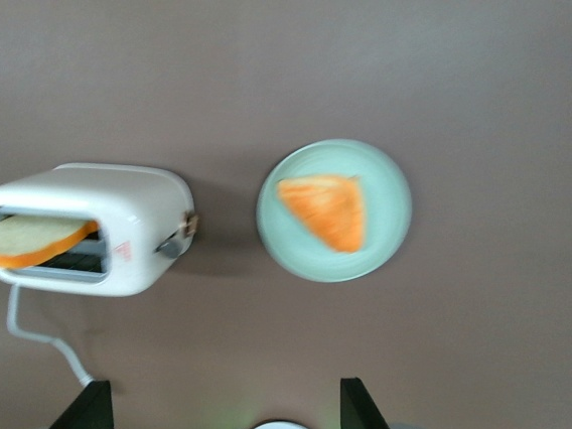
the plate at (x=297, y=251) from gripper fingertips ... 0.424 m
